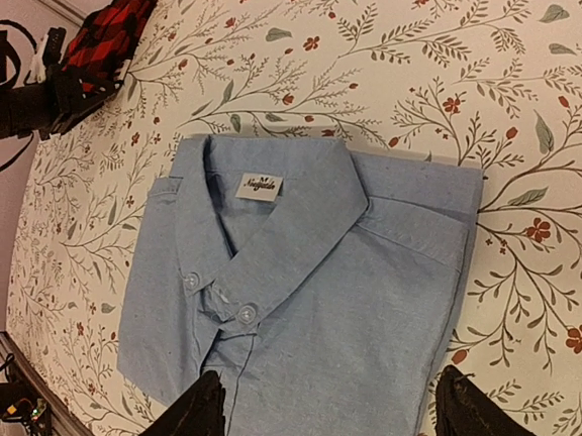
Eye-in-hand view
Prompt: Along the approach direction, how far must the gripper still advance to reach the folded light blue collared shirt at (303, 304), in centimeters? If something is missing from the image, reply "missing".
Response: 10.4

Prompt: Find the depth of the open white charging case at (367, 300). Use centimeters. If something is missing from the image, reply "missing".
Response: missing

